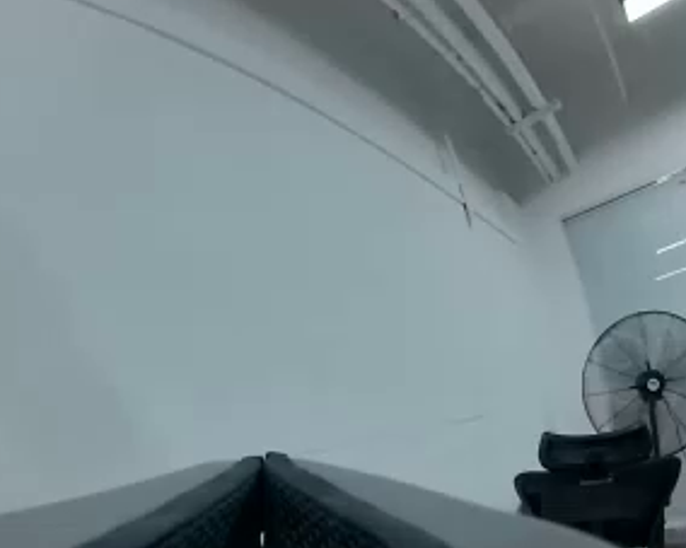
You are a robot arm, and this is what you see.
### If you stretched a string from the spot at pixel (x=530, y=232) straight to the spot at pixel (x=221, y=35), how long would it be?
2.71 m

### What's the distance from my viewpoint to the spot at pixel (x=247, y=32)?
1.13 m

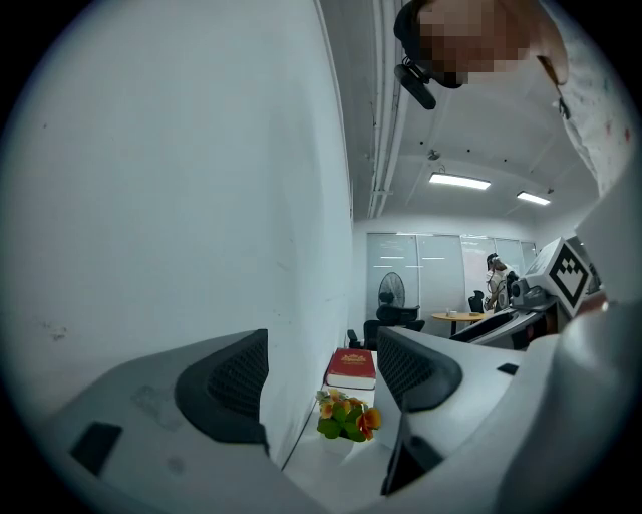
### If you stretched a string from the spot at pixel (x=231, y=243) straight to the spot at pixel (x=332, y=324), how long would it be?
0.60 m

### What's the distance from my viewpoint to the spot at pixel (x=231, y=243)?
0.11 m

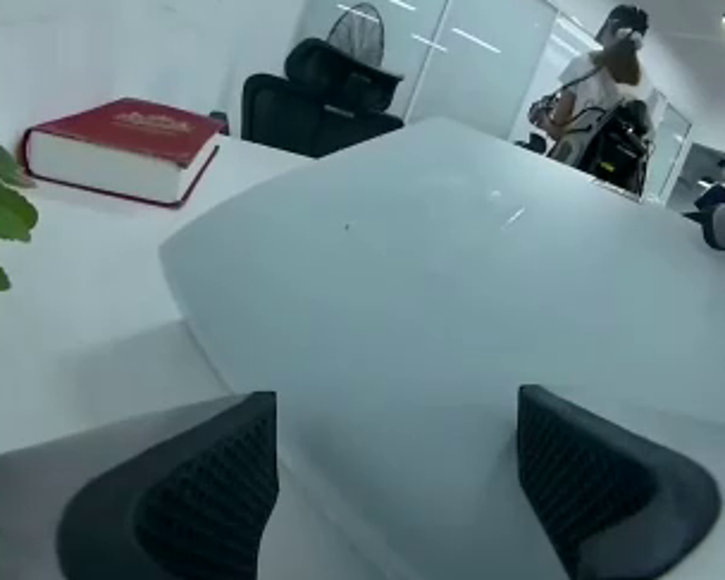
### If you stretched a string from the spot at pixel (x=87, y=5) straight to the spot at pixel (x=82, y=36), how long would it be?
0.04 m

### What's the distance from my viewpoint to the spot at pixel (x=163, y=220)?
0.31 m

